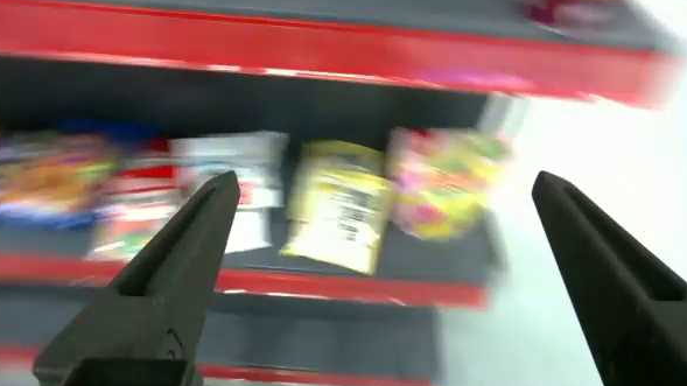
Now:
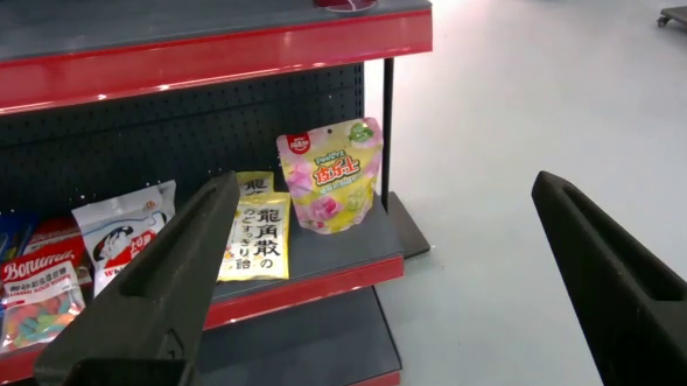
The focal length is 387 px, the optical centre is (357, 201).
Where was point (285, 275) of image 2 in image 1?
[363, 268]
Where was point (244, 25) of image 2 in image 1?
[439, 29]
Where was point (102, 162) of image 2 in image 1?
[221, 98]
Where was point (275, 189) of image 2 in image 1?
[380, 174]
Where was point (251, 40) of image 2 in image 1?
[441, 49]
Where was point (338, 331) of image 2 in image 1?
[387, 321]
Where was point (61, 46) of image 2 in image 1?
[240, 7]
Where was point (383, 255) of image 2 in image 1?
[468, 281]
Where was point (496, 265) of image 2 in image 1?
[567, 308]
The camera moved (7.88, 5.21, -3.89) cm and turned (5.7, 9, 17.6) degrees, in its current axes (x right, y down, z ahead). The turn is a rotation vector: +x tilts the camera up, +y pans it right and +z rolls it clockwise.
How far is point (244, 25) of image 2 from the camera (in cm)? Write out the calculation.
Match in image 1: (439, 29)
Lens distortion: small
Corrected for the turn = (439, 29) rotated by (-5.7, -9, -17.6) degrees = (329, 68)
Disparity in x = 329 - 244 = 85 px
Pixels from centre = 329 - 357 = -28 px
Depth = (focal length · move right - pixels from centre · move ahead) / disparity = (387 · 7.88 - (-28) · (-3.89)) / 85 = (3049.56 - 108.92) / 85 = 2940.64 / 85 = 34.6 cm
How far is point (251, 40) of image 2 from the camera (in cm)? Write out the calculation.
Match in image 1: (441, 49)
Lens distortion: small
Corrected for the turn = (441, 49) rotated by (-5.7, -9, -17.6) degrees = (337, 85)
Disparity in x = 337 - 251 = 86 px
Pixels from centre = 337 - 357 = -20 px
Depth = (focal length · move right - pixels from centre · move ahead) / disparity = (387 · 7.88 - (-20) · (-3.89)) / 86 = (3049.56 - 77.8) / 86 = 2971.76 / 86 = 34.6 cm
